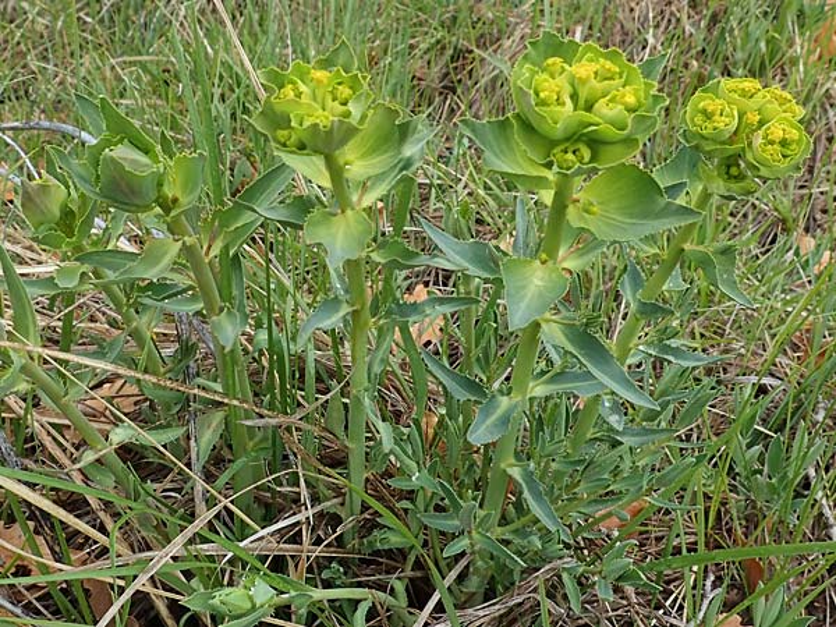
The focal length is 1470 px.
<question>Width across the green leaf at (x=626, y=206), please. Report lengths in meters. Just the number.</question>
<answer>0.023</answer>
<question>Across, is the flower head at (x=746, y=131) bigger than 0.02 m?</question>
<answer>yes</answer>
<question>Please work out how wide the upright stem at (x=355, y=347) is. Report lengths in meters. Just the number.</question>
<answer>0.005</answer>
<question>Need to know how long the upright stem at (x=355, y=347) is before moving on. Report lengths in meters. Just the number.</question>
<answer>0.124</answer>
<question>Not the pixel distance, the real one: how far is the flower head at (x=746, y=131) from the green leaf at (x=626, y=206)? Report lengths in meters. Just the number.</question>
<answer>0.050</answer>
<question>In this picture, how far from the camera is the green leaf at (x=626, y=206)? Report lengths in meters. Just the number.</question>
<answer>0.448</answer>
